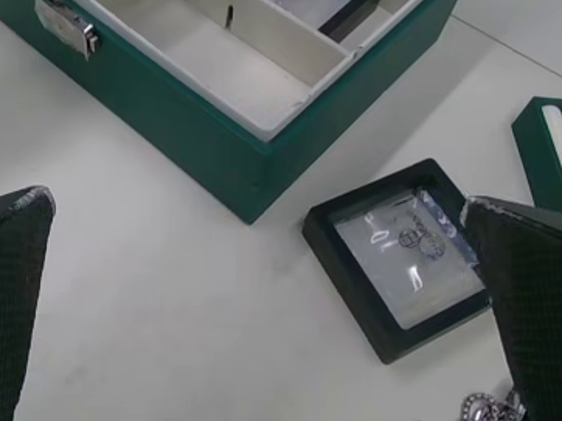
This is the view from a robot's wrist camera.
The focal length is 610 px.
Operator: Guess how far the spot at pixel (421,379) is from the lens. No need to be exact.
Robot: 25 centimeters
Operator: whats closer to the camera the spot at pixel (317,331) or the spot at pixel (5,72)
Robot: the spot at pixel (317,331)
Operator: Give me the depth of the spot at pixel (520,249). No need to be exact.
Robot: 9 centimeters
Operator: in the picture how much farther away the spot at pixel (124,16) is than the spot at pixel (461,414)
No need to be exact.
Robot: 7 centimeters
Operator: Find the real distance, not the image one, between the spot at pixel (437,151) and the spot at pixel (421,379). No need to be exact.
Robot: 11 centimeters
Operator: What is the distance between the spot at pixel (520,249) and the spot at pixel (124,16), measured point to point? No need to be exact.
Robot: 28 centimeters
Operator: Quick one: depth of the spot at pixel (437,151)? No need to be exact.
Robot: 31 centimeters
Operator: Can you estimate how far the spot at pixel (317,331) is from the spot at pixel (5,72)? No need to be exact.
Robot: 20 centimeters
